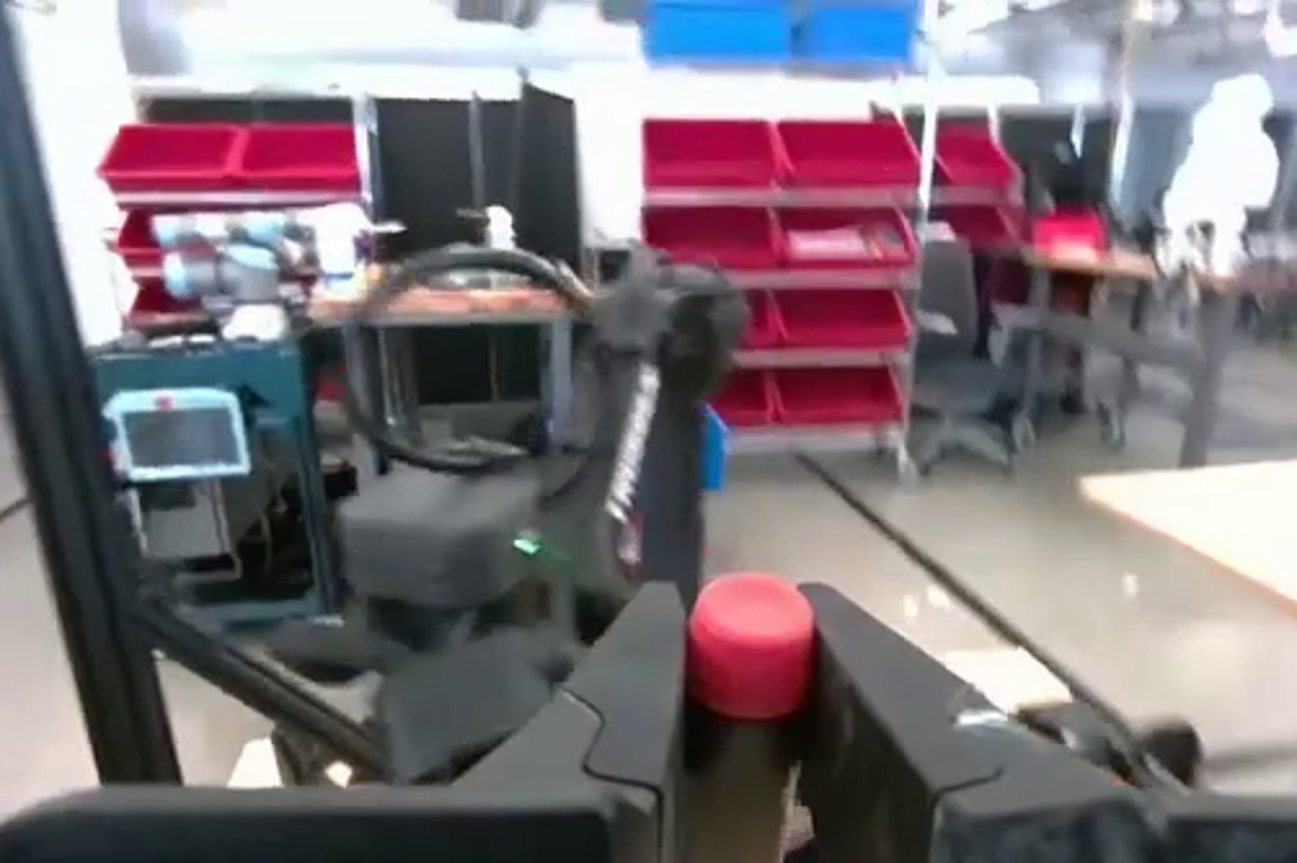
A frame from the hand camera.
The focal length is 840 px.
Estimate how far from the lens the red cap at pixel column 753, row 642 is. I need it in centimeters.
8.7 centimeters.
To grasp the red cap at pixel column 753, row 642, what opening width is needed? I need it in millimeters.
13 millimeters.
